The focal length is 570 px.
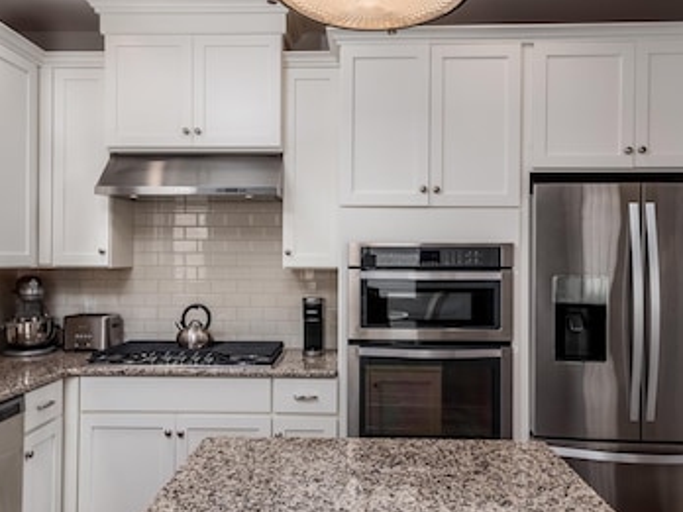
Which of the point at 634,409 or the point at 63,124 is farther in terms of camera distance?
the point at 63,124

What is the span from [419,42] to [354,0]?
65.1 inches

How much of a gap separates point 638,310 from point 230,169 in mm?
1997

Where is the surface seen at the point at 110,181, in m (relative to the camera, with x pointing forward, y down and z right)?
(2.86, -0.37, -1.15)

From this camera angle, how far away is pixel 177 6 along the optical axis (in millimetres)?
2842

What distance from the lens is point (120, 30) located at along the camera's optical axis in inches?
114

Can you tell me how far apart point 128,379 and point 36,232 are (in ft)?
3.17

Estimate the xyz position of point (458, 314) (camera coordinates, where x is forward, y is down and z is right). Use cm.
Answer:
(260, 26, 53)

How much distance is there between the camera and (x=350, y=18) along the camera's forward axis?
1.15 meters

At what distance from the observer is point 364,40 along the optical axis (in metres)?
2.63

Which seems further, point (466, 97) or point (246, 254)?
point (246, 254)

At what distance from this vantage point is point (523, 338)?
8.47 ft

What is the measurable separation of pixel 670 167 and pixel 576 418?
1.21 m

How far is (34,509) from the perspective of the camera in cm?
251

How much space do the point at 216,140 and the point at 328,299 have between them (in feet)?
3.48

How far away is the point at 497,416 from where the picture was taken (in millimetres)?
2569

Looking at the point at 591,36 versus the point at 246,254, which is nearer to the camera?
the point at 591,36

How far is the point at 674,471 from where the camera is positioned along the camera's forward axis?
8.19 feet

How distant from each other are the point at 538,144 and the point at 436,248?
67cm

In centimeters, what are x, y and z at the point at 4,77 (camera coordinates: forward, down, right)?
(272, -85, -159)

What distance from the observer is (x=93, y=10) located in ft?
9.98
